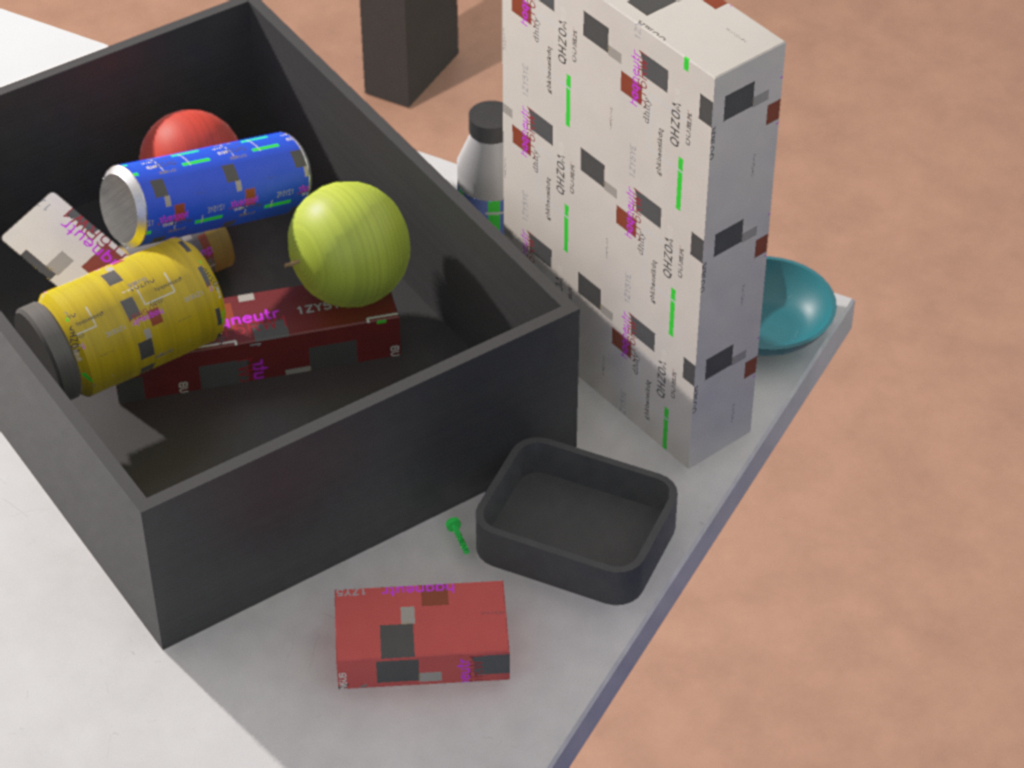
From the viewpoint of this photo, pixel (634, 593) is 1.5 m away.
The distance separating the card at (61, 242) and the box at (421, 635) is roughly 0.4 m.
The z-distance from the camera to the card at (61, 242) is 1.6 m.
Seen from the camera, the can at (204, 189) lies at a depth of 1.6 m.
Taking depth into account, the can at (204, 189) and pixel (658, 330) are 0.3 m apart.
